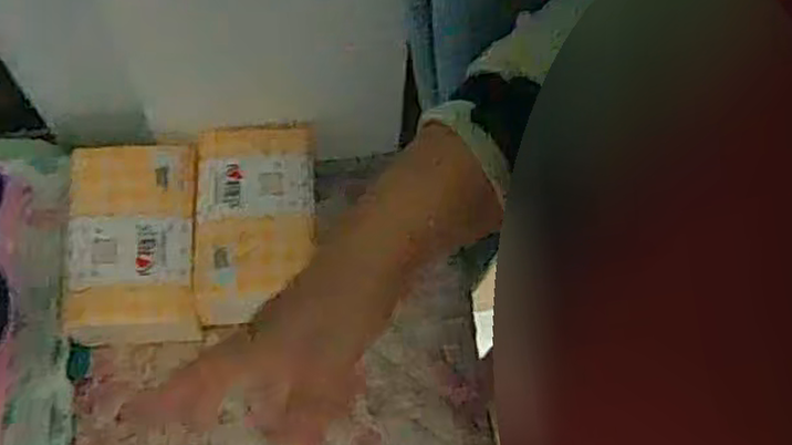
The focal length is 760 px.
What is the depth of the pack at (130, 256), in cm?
65.9
